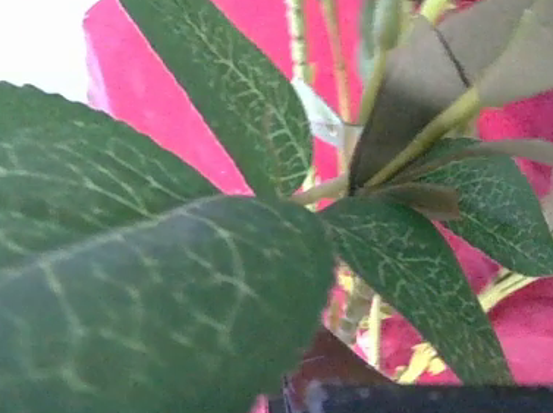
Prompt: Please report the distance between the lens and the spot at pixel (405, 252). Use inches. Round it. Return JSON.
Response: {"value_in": 5}

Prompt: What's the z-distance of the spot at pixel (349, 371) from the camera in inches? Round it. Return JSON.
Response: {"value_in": 3}

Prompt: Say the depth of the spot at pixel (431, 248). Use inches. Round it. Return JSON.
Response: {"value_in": 5}

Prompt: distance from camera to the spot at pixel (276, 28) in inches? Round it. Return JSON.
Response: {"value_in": 10}

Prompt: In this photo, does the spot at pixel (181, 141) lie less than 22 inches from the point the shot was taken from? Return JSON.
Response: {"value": true}

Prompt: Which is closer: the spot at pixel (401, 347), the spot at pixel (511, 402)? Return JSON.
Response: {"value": "spot at pixel (511, 402)"}

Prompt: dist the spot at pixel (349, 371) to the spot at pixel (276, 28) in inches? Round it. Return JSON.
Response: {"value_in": 8}

